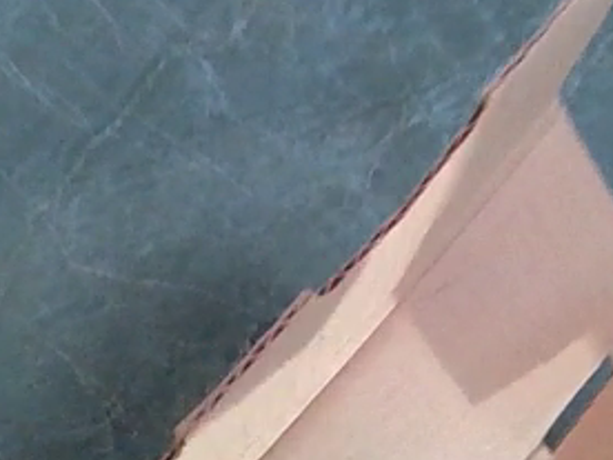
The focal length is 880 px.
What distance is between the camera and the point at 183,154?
19.1 cm

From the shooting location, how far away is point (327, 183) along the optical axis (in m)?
0.205

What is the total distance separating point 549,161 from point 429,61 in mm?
87

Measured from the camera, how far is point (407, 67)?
0.220 meters

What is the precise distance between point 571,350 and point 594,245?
0.058ft

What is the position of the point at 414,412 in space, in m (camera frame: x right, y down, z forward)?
(0.016, 0.028, 0.132)

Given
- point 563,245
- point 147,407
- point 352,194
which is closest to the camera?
point 563,245

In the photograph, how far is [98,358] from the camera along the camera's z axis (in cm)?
17.5

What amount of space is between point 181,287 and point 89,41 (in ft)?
0.185

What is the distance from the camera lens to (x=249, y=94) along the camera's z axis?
201 mm

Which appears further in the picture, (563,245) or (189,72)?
(189,72)

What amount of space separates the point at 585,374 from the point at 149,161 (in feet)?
0.320

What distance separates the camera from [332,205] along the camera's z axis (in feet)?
0.670

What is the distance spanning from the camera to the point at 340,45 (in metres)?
0.214

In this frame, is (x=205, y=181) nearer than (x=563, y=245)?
No

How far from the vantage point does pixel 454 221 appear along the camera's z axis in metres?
0.125

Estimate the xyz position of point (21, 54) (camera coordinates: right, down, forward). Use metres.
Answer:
(-0.059, -0.036, 0.181)

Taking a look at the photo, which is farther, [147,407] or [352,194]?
[352,194]

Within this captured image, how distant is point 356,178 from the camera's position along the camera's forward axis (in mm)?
208

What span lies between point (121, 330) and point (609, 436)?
9.5cm

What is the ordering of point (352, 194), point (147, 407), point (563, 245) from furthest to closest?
point (352, 194) > point (147, 407) > point (563, 245)

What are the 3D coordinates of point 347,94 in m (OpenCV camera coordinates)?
(0.009, -0.032, 0.212)

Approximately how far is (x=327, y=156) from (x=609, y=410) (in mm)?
88
